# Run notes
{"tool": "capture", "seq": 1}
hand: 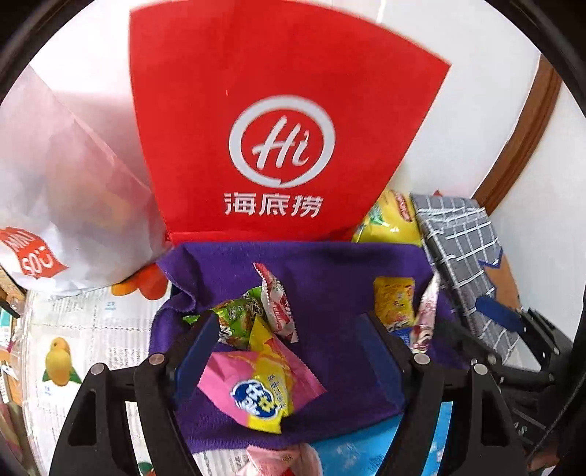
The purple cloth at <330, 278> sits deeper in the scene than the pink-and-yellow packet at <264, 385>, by 13.7 centimeters.
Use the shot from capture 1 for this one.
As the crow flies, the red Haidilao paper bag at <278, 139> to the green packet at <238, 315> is 14.5 centimeters.
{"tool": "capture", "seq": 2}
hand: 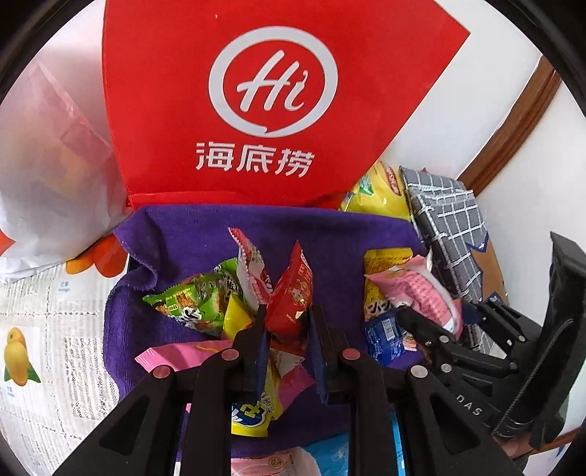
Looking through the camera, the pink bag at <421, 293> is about 14.0 centimeters away.
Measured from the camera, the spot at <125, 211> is 18.9 centimeters away.
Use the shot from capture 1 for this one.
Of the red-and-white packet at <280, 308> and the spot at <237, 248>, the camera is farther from the spot at <237, 248>.
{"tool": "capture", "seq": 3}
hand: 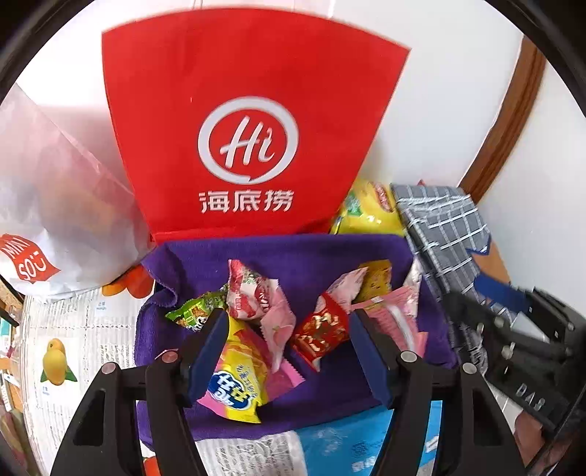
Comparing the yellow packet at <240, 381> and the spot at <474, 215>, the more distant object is the spot at <474, 215>.
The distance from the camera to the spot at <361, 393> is 20.3 centimeters.
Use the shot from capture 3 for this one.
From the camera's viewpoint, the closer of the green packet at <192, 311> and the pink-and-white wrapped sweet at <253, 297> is the green packet.
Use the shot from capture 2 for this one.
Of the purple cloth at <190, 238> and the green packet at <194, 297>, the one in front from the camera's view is the green packet.
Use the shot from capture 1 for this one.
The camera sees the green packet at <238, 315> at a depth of 18.1 centimeters.
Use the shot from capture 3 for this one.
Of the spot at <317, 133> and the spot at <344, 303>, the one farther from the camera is the spot at <344, 303>.
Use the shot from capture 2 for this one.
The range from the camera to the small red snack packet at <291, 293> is 10.9 centimeters.
